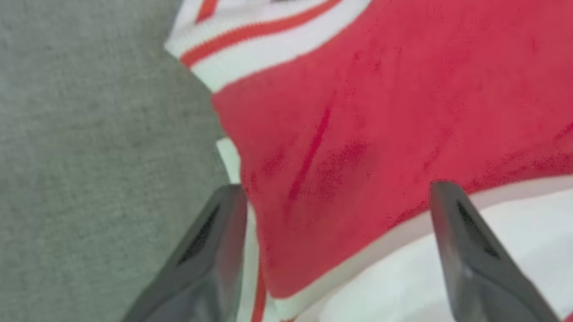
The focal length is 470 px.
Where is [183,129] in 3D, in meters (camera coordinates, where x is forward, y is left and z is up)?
(0.154, 0.032, 0.010)

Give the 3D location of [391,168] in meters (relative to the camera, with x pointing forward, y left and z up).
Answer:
(0.151, -0.034, -0.002)

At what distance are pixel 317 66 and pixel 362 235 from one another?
56 mm

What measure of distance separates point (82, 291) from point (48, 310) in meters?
0.011

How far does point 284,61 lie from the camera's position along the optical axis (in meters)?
0.143

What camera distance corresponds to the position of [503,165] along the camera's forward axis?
0.529ft

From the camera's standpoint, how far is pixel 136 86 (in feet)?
0.499

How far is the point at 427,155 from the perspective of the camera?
0.505 feet

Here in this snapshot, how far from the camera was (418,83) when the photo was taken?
0.151 metres

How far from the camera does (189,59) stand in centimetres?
14.3

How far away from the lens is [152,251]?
0.507 ft

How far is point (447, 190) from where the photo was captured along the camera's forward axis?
0.315 feet

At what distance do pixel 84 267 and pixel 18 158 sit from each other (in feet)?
0.124

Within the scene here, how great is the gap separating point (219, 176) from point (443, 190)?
0.264 ft

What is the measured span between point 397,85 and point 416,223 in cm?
4.6

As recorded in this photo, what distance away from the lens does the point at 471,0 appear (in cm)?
15.2

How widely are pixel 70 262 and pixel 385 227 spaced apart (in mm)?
97

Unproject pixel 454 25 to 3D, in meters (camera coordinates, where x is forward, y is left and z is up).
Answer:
(0.152, -0.057, 0.046)
